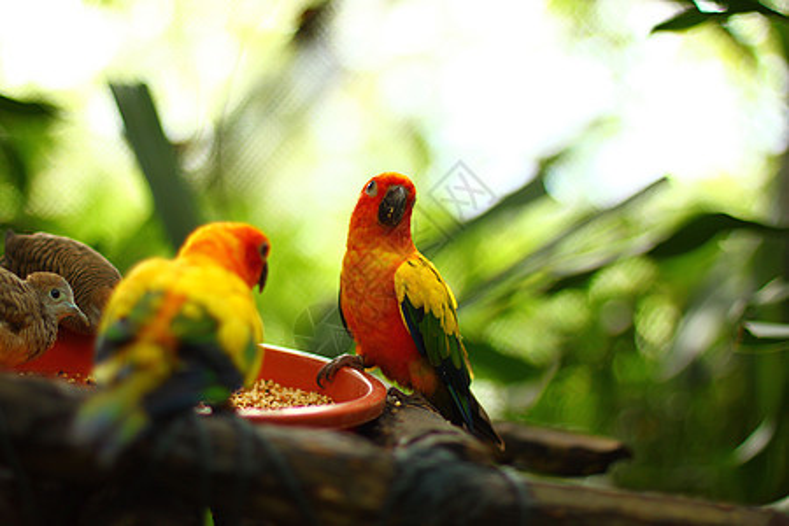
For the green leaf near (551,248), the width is 4.6 cm.
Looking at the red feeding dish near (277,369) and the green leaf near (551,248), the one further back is the green leaf.
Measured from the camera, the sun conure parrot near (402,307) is 71.3 cm away.
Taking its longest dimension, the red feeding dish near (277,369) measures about 28.8 cm.
